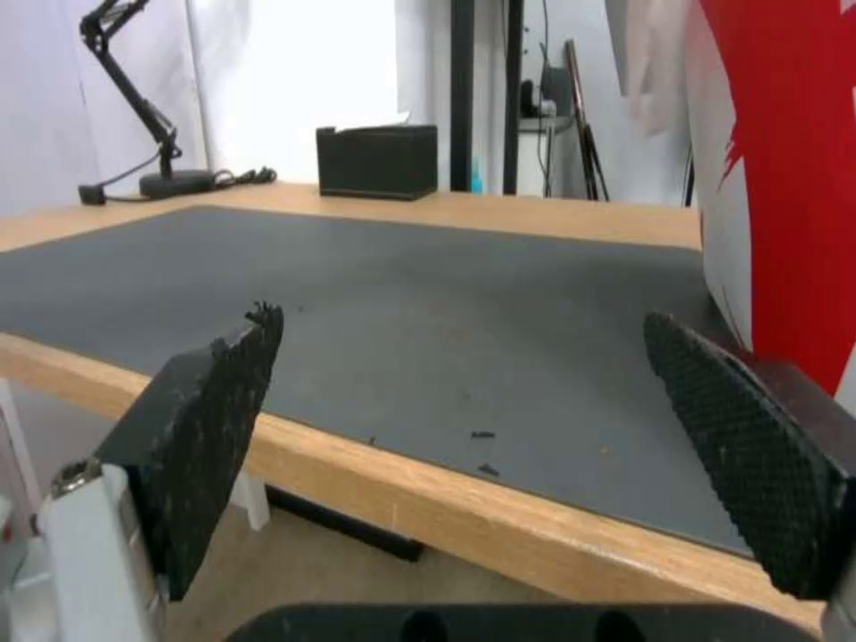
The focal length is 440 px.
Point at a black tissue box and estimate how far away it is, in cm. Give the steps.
Location: (373, 161)
Edge pixels: (318, 163), (437, 163)
Size in pixels = 437 - 318 = 119 px
Physical size ~ 22.6 cm
Distance = focal length * physical size / size in pixels = 440 * 22.6 / 119 = 83.6 cm
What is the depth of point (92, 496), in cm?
6.8
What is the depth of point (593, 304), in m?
0.396
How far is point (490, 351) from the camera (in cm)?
33.0
